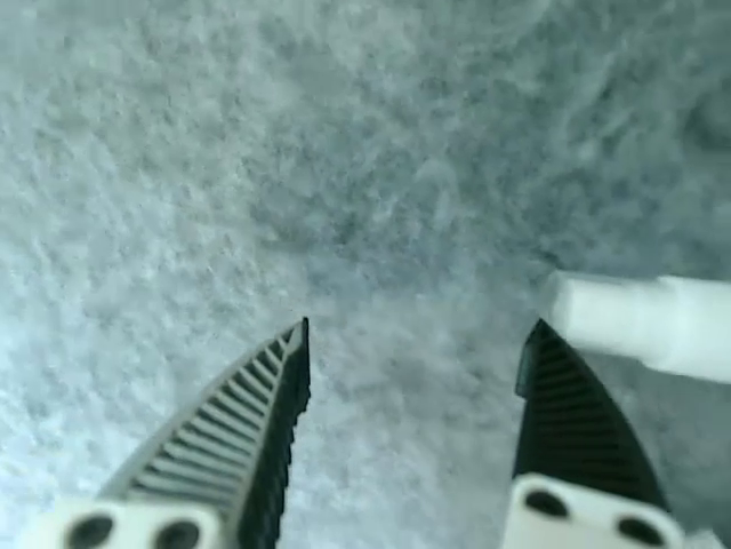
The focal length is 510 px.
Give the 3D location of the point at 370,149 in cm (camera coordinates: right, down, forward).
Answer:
(0.2, -3.5, 14.2)

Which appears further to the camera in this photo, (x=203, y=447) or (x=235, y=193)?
(x=235, y=193)

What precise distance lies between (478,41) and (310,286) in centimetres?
8.0

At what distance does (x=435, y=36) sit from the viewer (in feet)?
0.44

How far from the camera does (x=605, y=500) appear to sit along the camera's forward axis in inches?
2.94

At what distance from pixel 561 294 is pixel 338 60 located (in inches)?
3.44

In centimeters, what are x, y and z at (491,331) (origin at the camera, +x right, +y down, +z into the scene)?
(3.7, 1.6, 15.1)

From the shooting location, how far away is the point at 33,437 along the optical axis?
0.17 m

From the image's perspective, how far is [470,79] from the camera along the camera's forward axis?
0.14 meters

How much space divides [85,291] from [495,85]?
0.438ft

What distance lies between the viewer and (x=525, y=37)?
133mm

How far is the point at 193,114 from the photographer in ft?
0.47

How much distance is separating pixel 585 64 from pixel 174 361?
14.4 cm

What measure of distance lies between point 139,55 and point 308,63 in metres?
0.05

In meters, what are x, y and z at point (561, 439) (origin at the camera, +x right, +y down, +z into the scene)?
(0.035, 0.029, 0.092)

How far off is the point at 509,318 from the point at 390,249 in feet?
0.13

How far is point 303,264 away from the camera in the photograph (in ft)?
0.49

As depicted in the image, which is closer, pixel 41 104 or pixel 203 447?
pixel 203 447

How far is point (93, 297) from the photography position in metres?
0.16

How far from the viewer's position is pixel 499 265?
146mm
